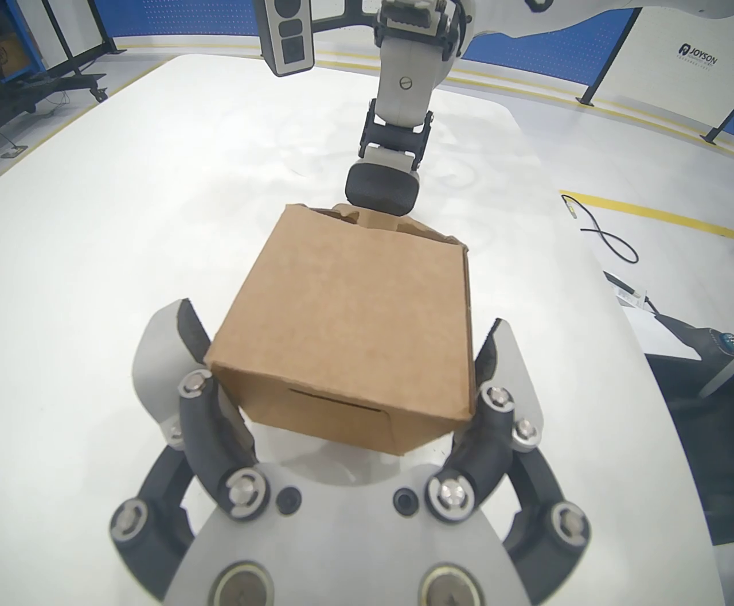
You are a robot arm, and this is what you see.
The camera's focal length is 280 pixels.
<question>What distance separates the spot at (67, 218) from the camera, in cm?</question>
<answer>21.0cm</answer>
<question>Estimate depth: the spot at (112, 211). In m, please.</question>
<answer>0.219m</answer>
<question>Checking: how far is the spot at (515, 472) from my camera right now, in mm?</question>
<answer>75mm</answer>
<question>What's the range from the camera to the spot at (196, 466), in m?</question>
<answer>0.065m</answer>
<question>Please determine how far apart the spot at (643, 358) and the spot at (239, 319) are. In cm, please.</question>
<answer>27.9cm</answer>
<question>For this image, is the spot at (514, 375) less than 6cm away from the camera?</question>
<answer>no</answer>
